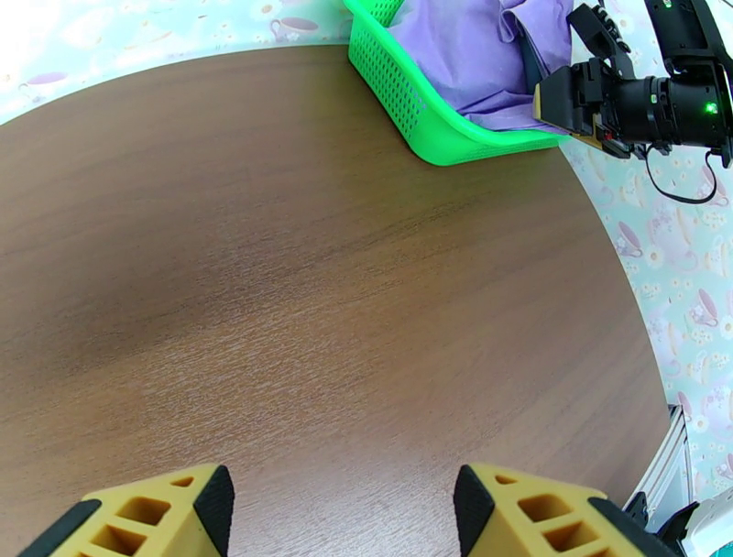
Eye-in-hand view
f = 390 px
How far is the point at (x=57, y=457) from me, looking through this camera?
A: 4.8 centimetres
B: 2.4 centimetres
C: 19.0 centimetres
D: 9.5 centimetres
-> C
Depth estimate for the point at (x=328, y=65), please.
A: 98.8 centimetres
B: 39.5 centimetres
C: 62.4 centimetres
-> B
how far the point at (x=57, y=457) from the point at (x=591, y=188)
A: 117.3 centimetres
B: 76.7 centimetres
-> B
